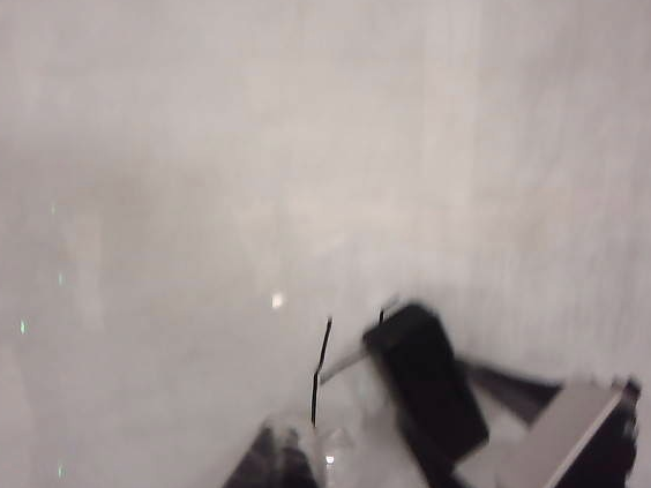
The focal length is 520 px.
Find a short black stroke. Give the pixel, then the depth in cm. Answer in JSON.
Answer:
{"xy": [320, 365], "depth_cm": 35.5}

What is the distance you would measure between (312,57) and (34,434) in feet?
0.868

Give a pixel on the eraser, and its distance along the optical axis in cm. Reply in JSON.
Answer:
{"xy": [426, 384], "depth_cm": 35.2}

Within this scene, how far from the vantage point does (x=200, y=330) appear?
12.48 inches

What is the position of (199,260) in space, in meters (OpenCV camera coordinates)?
(-0.073, 0.009, 0.304)

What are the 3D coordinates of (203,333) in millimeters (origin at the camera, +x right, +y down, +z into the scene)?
(-74, 54, 318)

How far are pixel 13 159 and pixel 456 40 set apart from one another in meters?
0.258

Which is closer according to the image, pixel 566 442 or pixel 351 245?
pixel 566 442

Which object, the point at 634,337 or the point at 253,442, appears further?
the point at 634,337

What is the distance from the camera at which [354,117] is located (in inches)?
12.34

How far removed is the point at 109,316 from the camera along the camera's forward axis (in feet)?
0.967

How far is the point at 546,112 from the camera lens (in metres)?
0.366

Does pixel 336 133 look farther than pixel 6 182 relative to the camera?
Yes

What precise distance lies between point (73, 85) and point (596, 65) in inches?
13.30

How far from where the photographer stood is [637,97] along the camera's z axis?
393 millimetres

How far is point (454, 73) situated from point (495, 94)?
0.119 ft

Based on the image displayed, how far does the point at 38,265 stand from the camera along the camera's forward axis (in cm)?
27.4

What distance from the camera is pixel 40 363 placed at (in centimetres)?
28.9

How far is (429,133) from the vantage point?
33.6cm
